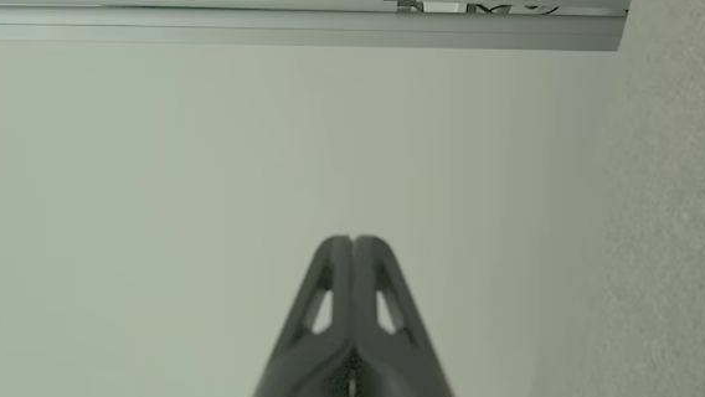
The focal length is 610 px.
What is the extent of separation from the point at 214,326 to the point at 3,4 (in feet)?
1.660

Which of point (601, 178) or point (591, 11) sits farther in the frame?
point (591, 11)

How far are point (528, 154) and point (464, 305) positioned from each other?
25.9 cm

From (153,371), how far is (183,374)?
4.9cm

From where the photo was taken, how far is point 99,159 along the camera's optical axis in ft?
2.507

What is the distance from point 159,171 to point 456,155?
1.215ft

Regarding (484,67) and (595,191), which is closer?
(595,191)

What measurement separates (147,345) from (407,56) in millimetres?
604

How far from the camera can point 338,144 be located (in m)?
0.741

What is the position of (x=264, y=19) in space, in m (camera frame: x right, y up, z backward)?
(-0.094, 0.193, -0.663)

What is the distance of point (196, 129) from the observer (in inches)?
29.00

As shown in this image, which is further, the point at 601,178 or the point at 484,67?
the point at 484,67

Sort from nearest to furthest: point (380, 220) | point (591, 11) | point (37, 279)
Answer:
point (591, 11)
point (380, 220)
point (37, 279)

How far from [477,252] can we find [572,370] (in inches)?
16.53

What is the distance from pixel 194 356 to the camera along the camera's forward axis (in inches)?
37.67

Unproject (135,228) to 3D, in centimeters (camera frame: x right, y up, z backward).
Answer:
(-29.2, -4.0, -82.1)

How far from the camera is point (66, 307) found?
906 millimetres

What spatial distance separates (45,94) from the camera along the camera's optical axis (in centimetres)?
72.0

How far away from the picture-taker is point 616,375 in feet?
1.079

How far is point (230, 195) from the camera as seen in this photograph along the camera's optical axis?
786mm

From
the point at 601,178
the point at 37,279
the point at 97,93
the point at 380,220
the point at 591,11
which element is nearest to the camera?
the point at 601,178

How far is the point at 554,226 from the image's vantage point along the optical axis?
79.0cm

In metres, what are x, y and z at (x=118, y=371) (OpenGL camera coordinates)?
(-0.381, -0.281, -0.981)
